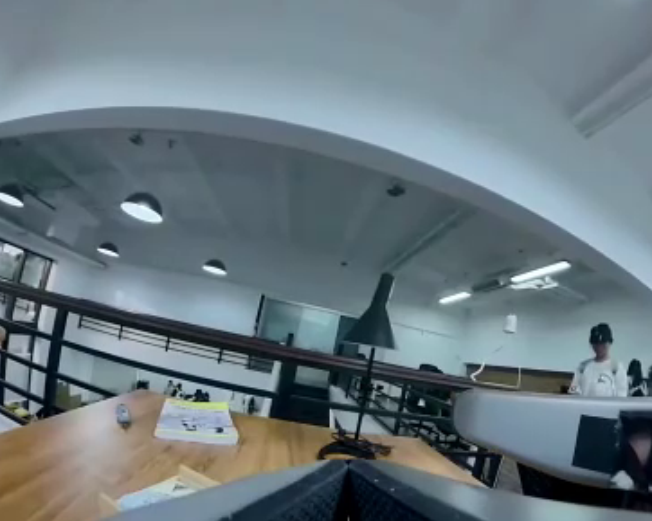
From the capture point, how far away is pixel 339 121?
59.62 inches

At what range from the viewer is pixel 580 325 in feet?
13.180

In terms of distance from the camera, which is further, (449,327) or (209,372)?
(449,327)

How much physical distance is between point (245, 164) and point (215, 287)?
3811 mm

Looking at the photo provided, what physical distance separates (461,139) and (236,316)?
6.525 metres

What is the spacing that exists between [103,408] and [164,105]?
161.0 cm

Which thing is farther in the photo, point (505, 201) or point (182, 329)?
point (505, 201)

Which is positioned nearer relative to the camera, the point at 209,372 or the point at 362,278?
the point at 209,372

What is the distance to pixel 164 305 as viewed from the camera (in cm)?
652.6

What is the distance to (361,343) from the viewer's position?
1.866ft

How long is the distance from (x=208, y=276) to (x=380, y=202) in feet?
15.938

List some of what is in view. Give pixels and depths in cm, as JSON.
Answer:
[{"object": "container", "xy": [170, 489], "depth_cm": 20.7}]

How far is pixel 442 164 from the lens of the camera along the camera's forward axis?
1.515m

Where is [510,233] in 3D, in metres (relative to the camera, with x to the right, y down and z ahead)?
(2.988, -0.572, 3.991)

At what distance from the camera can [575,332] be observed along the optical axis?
4063mm

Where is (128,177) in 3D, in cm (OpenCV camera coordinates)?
(-352.1, -164.8, 446.9)

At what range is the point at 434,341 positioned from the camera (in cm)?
685.7

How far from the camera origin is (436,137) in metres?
1.586
